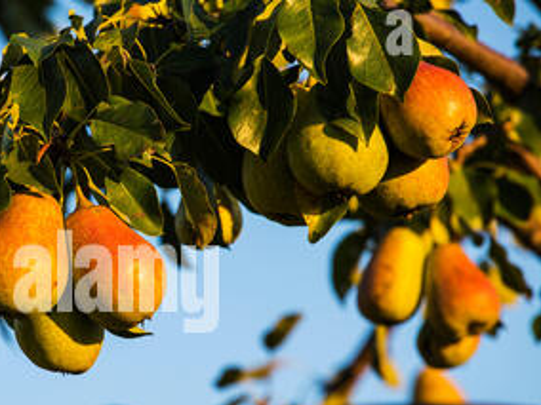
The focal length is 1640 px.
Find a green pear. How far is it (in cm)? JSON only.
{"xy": [332, 153], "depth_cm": 100.5}
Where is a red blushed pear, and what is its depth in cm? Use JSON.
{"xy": [113, 269], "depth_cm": 102.7}
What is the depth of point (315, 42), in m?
1.006
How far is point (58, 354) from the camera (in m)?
1.046
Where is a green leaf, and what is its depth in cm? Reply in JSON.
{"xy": [275, 107], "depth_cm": 103.0}
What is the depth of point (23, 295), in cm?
100.8
